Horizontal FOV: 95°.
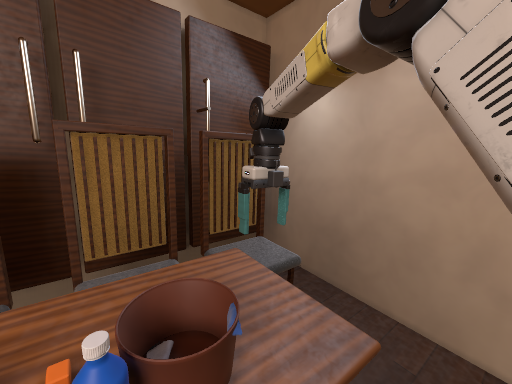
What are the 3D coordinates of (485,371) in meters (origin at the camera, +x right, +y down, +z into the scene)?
(1.358, 1.062, 1.383)

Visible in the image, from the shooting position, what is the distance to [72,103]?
1.571 meters

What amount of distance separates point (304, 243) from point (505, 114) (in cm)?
240.8

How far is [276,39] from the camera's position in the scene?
2495mm

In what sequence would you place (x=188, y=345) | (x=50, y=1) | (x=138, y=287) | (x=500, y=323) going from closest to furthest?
(x=188, y=345) < (x=138, y=287) < (x=500, y=323) < (x=50, y=1)

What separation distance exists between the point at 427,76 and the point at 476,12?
0.134 ft

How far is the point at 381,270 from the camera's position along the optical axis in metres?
1.825

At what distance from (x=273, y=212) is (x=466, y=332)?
6.044ft

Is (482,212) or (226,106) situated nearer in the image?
(482,212)

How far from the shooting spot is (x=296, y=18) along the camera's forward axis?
2.259 meters

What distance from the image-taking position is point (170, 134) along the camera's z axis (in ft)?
4.635

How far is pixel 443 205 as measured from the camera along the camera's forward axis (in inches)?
58.08

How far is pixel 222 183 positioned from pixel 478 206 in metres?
1.575

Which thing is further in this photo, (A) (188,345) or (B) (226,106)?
(B) (226,106)

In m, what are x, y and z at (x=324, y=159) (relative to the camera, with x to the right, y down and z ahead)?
(0.630, -0.299, 2.150)

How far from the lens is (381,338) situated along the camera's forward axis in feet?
5.245

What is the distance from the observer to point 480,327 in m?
1.387

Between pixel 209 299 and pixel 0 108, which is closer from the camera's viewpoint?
pixel 209 299

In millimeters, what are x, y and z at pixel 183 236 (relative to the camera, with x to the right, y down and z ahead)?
(-690, 423, 2224)

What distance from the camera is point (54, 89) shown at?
5.418 ft

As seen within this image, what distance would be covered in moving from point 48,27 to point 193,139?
1181mm

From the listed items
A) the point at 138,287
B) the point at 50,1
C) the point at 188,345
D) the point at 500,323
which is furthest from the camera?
the point at 50,1

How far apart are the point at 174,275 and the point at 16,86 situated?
1.545 m
